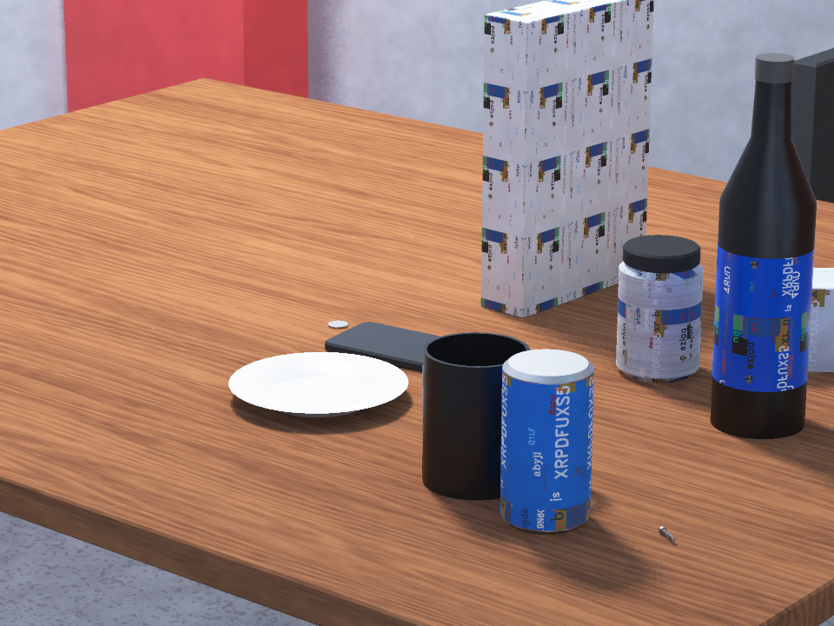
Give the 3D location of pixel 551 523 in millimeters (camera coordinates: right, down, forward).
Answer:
(97, 152, 1851)

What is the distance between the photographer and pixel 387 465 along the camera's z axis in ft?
6.512

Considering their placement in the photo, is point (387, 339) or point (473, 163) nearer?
point (387, 339)

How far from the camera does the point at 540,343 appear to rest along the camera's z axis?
2259 mm

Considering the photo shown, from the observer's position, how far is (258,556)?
1.819 m

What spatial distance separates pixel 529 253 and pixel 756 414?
0.350m

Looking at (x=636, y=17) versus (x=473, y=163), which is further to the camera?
(x=473, y=163)

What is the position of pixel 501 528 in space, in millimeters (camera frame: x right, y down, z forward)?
(62, 157, 1869)

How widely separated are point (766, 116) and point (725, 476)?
0.279m

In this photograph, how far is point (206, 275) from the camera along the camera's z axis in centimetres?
244.6

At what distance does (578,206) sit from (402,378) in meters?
0.312

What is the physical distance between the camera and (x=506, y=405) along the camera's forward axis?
1.844 m

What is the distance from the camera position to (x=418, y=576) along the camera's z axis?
1787 mm

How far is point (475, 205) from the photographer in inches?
105.40

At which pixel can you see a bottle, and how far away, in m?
[764, 272], 1.998 m

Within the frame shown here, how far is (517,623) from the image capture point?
1716 mm

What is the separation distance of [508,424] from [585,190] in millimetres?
553

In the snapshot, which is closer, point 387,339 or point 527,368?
point 527,368

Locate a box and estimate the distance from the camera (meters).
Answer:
[563,149], 2.316 meters
